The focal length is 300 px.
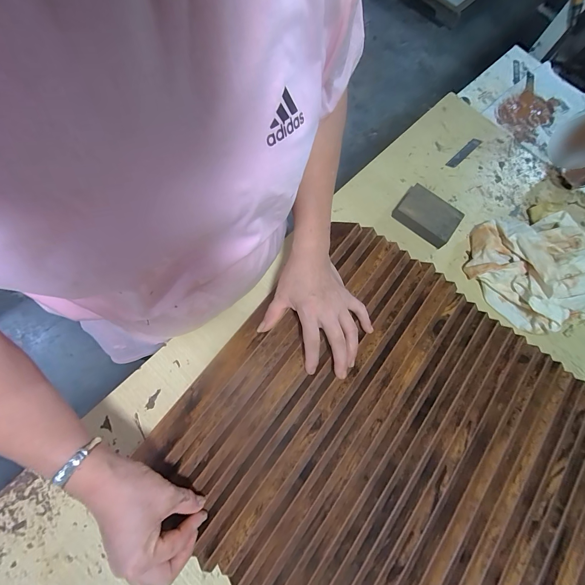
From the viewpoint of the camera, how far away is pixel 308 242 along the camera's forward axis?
37.9cm

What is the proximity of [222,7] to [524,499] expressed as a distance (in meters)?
0.561

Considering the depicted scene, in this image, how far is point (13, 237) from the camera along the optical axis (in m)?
0.158

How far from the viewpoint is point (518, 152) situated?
1.950 ft

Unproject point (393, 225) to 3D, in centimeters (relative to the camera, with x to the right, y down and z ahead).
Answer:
(18.0, -12.0, 52.6)

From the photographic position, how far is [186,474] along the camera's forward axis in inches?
13.53

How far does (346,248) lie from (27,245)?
0.365 metres

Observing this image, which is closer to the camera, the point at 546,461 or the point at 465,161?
the point at 546,461

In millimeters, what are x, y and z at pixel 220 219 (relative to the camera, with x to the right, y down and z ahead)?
(-57, -58, 234)

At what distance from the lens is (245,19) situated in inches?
6.41

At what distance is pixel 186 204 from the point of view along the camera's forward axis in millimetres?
205

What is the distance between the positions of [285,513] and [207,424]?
0.445 ft

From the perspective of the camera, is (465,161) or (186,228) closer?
(186,228)

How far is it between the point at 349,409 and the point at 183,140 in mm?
344

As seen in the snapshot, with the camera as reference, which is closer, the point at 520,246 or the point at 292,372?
the point at 292,372

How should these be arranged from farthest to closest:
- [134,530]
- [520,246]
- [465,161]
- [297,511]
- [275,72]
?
[465,161] > [520,246] > [297,511] > [134,530] > [275,72]

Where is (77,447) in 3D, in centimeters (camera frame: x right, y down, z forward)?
(-19.5, 14.1, 26.8)

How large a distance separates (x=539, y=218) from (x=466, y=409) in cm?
38.2

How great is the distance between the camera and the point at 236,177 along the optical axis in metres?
0.216

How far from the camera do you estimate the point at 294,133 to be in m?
0.230

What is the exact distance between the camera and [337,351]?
1.218 feet

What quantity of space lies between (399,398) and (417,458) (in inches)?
2.87

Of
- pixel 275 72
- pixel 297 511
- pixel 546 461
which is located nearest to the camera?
pixel 275 72
